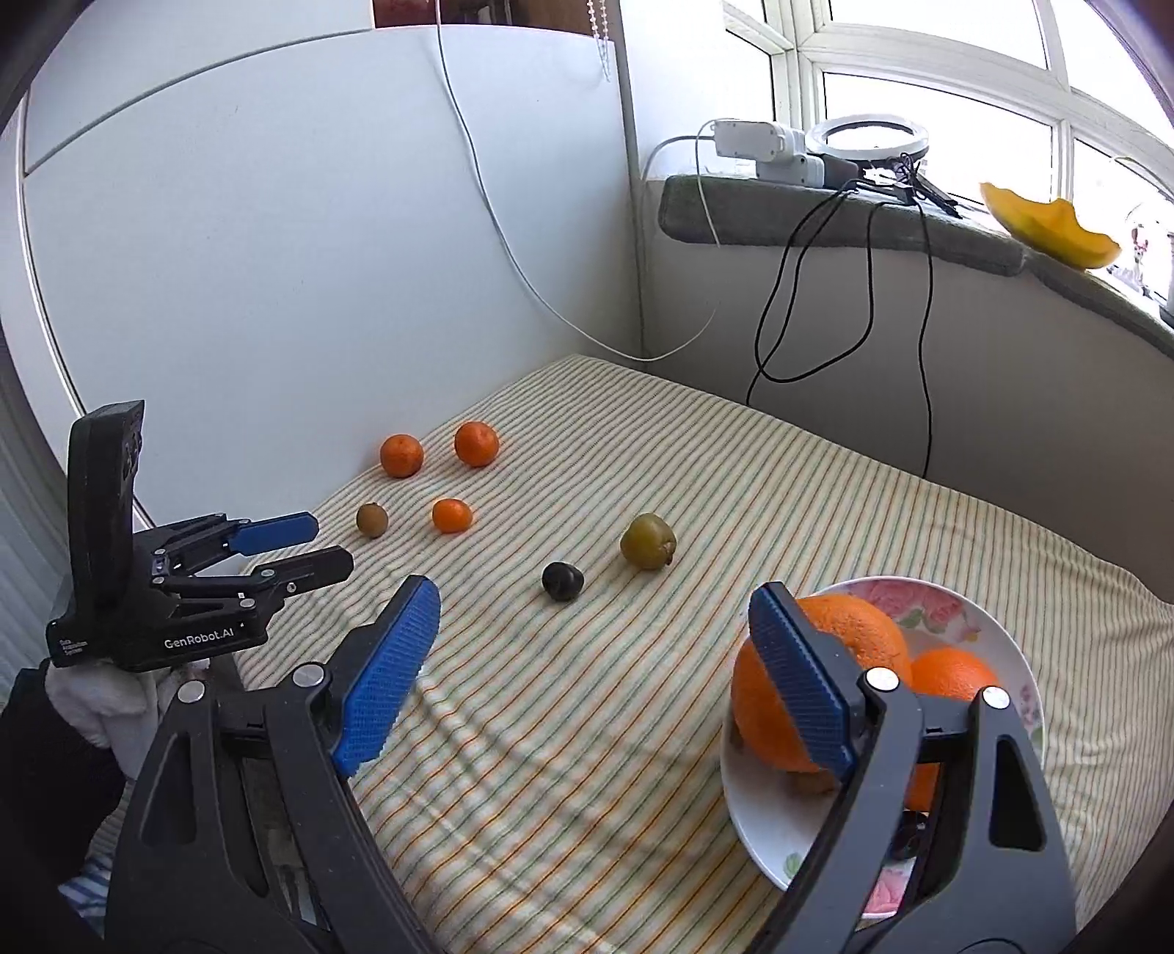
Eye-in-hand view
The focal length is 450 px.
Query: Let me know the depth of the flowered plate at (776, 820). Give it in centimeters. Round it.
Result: Roughly 13 centimeters
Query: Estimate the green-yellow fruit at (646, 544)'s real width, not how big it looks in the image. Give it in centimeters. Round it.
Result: Roughly 3 centimeters
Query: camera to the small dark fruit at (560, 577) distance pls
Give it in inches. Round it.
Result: Roughly 10 inches
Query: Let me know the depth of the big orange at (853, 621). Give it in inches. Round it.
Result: Roughly 5 inches
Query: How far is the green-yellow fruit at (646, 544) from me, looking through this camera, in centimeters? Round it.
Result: Roughly 26 centimeters
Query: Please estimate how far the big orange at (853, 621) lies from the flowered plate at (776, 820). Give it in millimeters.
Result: Roughly 89 millimeters
